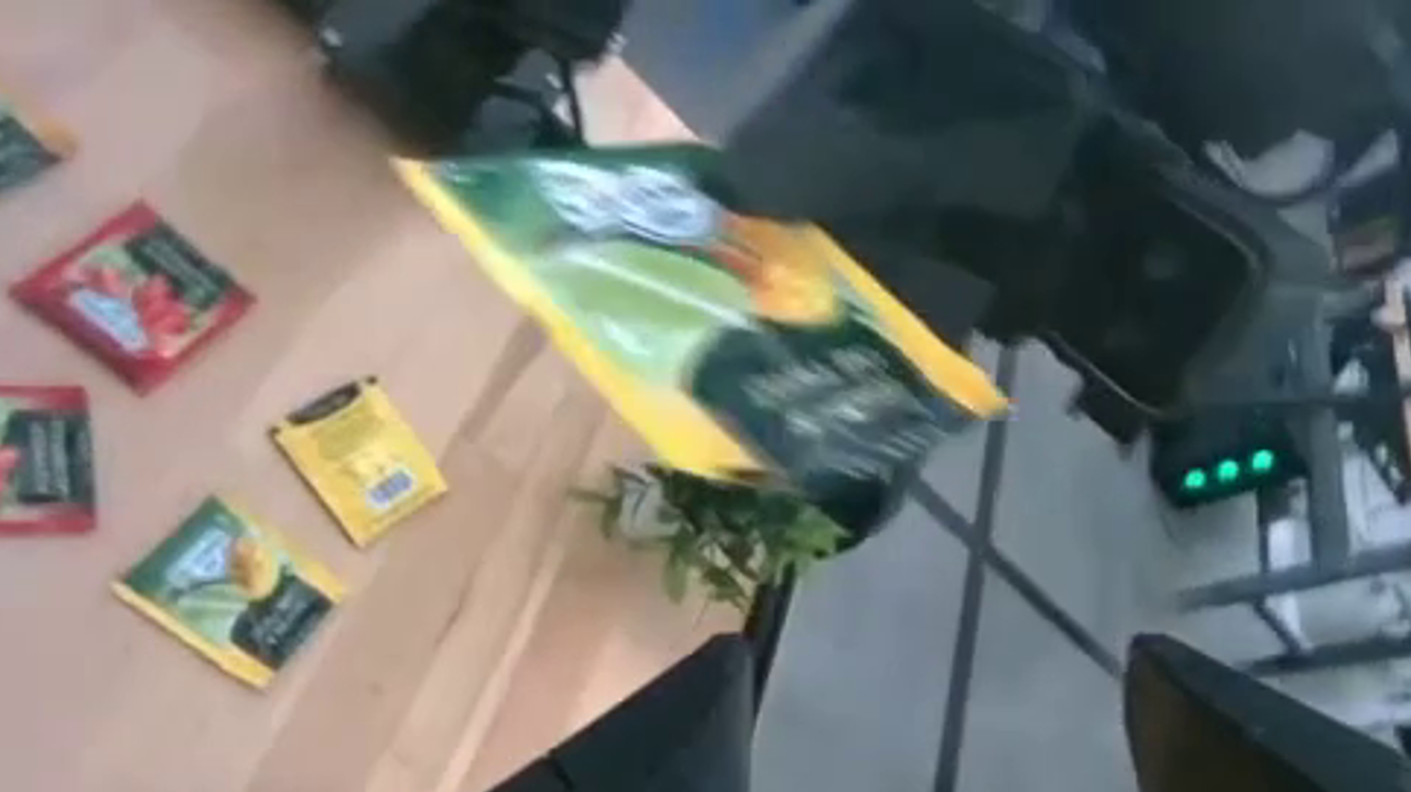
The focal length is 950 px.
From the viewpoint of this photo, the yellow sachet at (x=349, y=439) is 50.4 cm away.
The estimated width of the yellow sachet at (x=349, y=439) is 6.2 cm.
